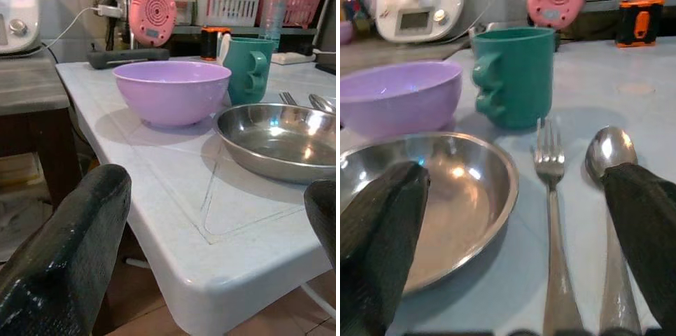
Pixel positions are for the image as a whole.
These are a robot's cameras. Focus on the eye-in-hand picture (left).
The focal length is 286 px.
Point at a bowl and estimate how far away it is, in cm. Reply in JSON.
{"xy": [173, 87], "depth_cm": 28.9}
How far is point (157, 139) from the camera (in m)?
0.322
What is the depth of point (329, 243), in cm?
8.7
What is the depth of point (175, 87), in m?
0.288
